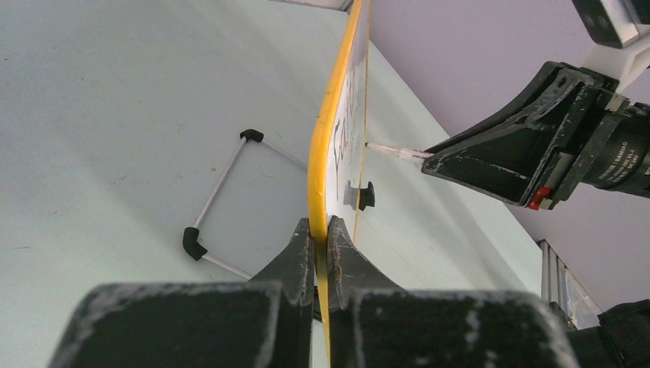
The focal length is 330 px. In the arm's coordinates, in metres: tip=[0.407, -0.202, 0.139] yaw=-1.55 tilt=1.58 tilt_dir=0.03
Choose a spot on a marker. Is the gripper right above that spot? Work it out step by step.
Marker: pixel (416, 156)
Spot straight below the gripper: (212, 316)
Offset right in the picture ~ 0.108 m
Offset up in the picture ~ 0.120 m
Picture right, in the arm's axes = (cos(yaw), sin(yaw)) = (cos(-1.55), sin(-1.55)) = (0.021, -1.000)
Picture up, in the arm's axes = (-sin(yaw), cos(yaw)) = (1.000, 0.021)
Move = offset right * picture right + offset up * picture up = 0.108 * (0.021, -1.000) + 0.120 * (1.000, 0.021) = (0.122, -0.105) m
Target = tip + move = (0.407, -0.202) + (0.122, -0.105) = (0.529, -0.307) m
Length of the move = sqrt(0.122**2 + (-0.105)**2) = 0.161 m
Lined up (within 0.02 m)? 0.161 >= 0.02, so no
